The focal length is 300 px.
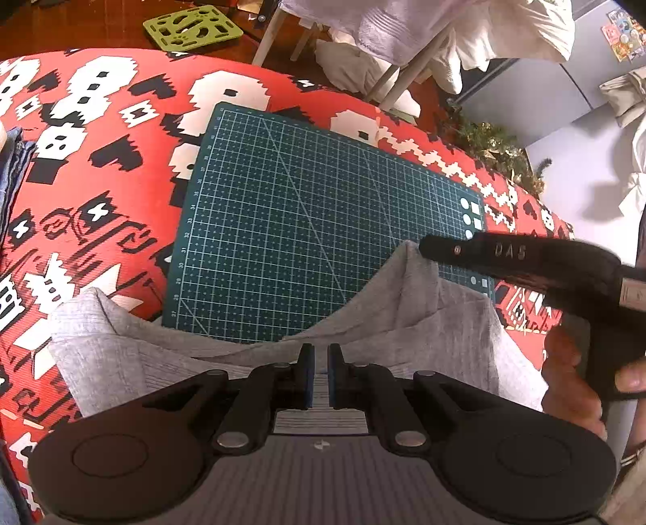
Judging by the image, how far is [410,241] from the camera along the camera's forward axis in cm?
22.9

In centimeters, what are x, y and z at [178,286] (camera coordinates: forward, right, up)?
(17.1, -8.8, -0.2)

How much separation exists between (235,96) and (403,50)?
1.443 ft

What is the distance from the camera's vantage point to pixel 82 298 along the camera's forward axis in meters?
0.13

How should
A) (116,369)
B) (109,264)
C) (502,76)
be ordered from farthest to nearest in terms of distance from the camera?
(502,76), (109,264), (116,369)

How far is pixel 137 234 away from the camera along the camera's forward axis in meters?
0.17

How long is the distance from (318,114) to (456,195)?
0.17m

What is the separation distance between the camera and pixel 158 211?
175 millimetres

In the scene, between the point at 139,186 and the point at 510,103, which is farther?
the point at 510,103

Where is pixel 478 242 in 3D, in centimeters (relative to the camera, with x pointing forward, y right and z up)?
(14.8, 8.5, 2.2)

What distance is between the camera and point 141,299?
161 millimetres

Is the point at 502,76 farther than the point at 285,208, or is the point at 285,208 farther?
the point at 502,76

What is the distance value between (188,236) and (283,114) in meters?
0.14

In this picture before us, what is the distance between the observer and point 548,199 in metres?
1.20

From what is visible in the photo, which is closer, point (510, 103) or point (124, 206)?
point (124, 206)

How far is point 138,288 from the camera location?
6.35 inches

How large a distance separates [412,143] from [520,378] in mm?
291

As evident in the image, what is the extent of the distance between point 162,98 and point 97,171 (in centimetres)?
8.3

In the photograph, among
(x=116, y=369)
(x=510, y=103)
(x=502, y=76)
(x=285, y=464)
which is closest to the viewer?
(x=285, y=464)

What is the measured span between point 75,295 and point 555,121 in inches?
70.21

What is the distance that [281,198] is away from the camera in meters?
0.21

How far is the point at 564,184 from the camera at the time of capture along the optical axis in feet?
3.58

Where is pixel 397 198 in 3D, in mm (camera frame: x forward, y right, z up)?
(256, 67, 75)
